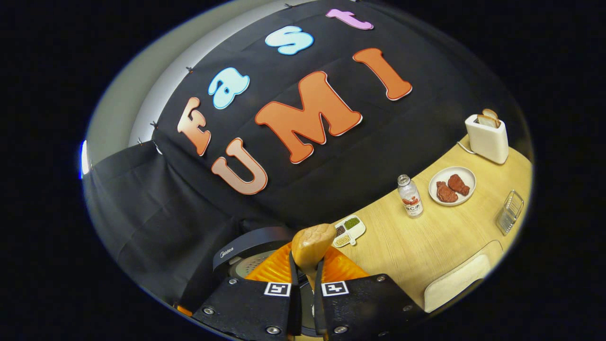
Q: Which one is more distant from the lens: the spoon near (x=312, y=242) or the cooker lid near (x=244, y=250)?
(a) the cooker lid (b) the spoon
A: (a) the cooker lid
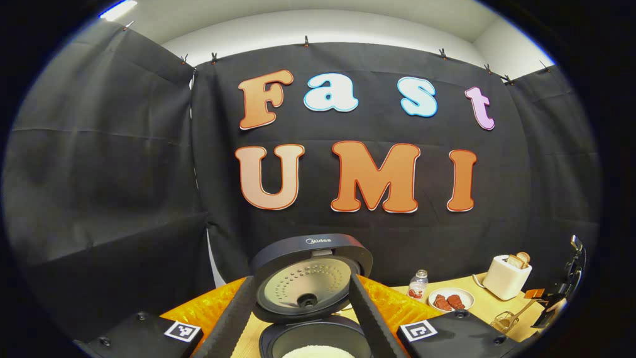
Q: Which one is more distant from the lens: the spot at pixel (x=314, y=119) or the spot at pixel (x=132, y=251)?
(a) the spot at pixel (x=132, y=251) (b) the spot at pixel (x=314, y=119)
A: (b) the spot at pixel (x=314, y=119)
